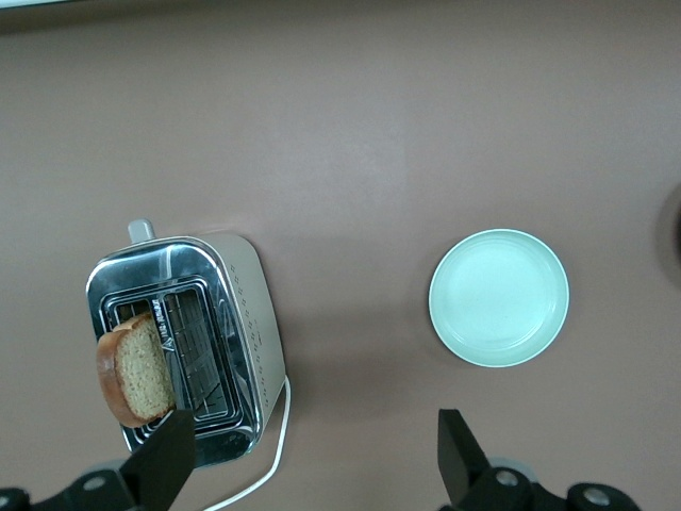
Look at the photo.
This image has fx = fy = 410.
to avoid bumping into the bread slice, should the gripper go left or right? right
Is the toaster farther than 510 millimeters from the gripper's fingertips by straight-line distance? nope
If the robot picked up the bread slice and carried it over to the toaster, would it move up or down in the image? up
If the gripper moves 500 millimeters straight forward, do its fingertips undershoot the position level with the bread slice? nope
